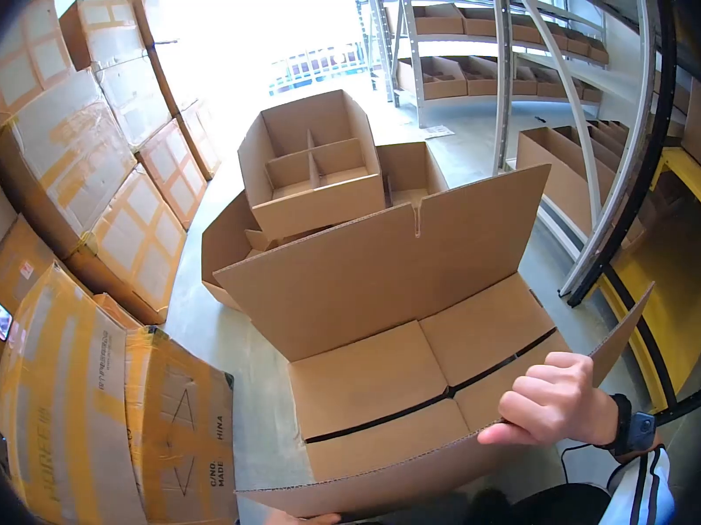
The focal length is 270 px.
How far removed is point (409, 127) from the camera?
1.631 meters

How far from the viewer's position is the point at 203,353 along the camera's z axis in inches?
30.46

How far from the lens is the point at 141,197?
2.770ft

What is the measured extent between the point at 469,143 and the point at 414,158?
24.73 inches

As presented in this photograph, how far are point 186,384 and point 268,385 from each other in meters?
0.237

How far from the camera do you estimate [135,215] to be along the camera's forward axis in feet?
2.577

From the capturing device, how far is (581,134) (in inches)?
15.91

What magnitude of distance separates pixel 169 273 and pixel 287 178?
68.8cm

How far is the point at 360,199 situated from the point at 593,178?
59.7cm

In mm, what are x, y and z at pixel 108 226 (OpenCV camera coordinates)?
(-826, -118, 631)

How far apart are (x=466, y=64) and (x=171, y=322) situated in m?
2.516

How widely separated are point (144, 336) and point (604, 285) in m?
1.173

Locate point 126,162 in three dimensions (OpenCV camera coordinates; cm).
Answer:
(-93.5, -41.1, 77.2)

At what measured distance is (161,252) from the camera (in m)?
0.942

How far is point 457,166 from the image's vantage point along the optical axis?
115.5 cm

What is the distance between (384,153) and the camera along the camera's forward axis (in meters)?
1.030

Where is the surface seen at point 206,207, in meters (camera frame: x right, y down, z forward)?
(-0.833, -0.314, 1.375)

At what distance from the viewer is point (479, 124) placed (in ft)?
4.793
